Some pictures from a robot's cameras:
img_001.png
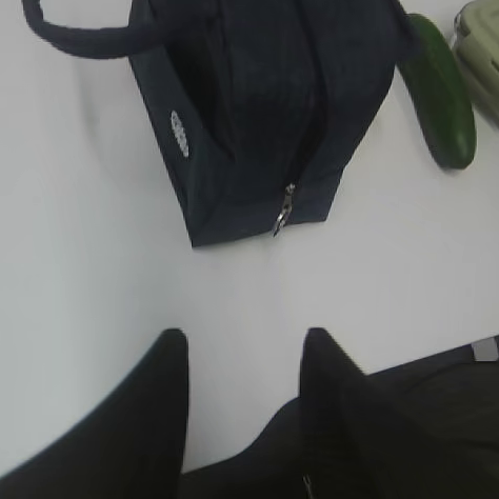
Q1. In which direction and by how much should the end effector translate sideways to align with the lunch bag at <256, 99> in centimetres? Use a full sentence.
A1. The side-to-side move that centers the gripper on the lunch bag at <256, 99> is 0.7 cm to the right.

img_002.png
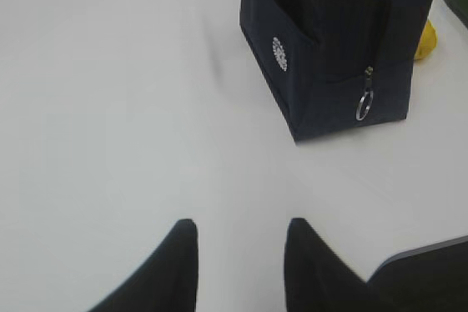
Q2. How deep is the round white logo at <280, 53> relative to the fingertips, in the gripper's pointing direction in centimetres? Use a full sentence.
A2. The round white logo at <280, 53> lies ahead of the gripper tips, along the gripper axis, by 30.9 cm.

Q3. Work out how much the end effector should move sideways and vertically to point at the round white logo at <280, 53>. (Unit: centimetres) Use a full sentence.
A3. To center the round white logo at <280, 53> on the tool axis, the gripper moves 4.2 cm to the right and 1.0 cm up.

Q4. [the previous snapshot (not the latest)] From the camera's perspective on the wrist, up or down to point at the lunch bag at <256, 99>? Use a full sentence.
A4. Seen from the hand camera, aiming at the lunch bag at <256, 99> calls for a shift up.

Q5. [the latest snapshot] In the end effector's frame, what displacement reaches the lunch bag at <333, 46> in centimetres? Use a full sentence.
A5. The fingertips will meet the lunch bag at <333, 46> after a gripper-frame move of 7.6 cm to the right, 2.8 cm up and 23.4 cm forward.

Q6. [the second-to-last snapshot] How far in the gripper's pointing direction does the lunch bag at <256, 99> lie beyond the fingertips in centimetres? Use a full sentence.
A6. Looking down the gripper's axis, the fingertips are behind the lunch bag at <256, 99> by 17.9 cm.

